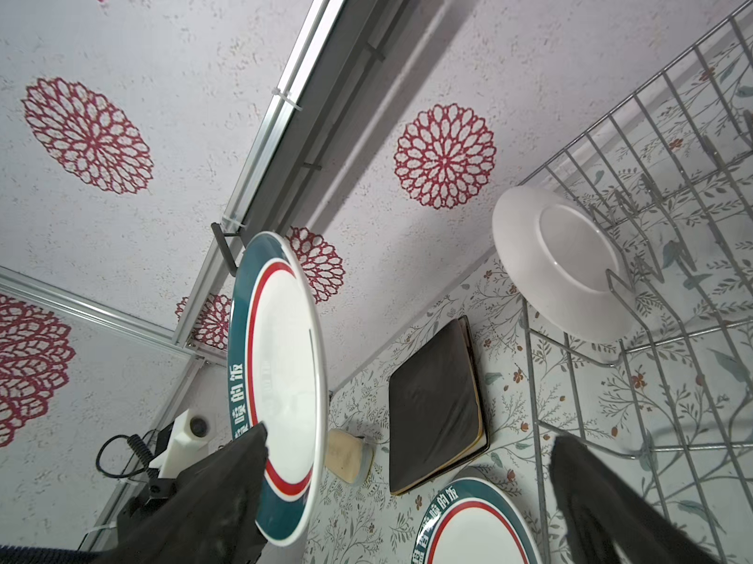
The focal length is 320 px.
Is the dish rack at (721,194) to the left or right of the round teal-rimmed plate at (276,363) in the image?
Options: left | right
right
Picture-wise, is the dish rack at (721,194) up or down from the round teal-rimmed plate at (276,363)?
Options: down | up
up
